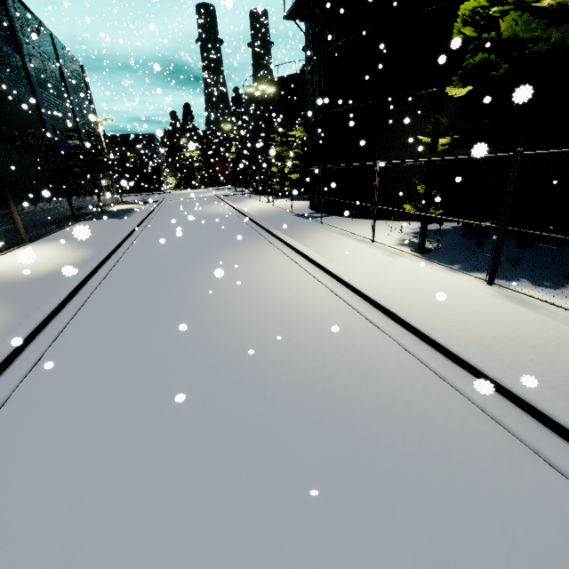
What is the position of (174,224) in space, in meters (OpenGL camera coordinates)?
(-7.75, 4.24, -20.08)

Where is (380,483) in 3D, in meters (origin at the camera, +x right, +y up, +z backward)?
(1.02, -2.11, -3.02)

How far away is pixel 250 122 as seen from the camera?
3594 centimetres

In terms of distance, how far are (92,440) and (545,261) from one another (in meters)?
11.8

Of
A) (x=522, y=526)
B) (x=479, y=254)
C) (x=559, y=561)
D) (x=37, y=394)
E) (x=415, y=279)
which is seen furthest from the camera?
(x=479, y=254)

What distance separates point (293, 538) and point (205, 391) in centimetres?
235

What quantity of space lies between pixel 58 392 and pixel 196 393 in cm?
233

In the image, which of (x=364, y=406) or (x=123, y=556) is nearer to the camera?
(x=123, y=556)

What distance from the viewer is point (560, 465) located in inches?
118

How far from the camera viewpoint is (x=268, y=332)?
234 inches

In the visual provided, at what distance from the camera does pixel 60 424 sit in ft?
13.1

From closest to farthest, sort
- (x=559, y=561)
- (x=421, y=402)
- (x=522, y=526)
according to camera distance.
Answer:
(x=559, y=561) → (x=522, y=526) → (x=421, y=402)

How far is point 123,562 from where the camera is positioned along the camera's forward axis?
8.27 feet

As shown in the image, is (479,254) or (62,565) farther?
(479,254)

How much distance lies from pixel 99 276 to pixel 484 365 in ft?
36.1

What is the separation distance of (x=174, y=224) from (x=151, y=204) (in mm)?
22739

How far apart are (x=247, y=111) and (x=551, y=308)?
1535 inches

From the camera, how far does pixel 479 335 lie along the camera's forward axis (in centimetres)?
546

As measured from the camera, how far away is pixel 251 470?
10.6 feet

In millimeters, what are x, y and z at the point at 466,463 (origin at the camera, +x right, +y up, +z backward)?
(2017, -1987, -3156)

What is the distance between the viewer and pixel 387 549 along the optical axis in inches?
98.0

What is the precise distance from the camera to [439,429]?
11.7 ft
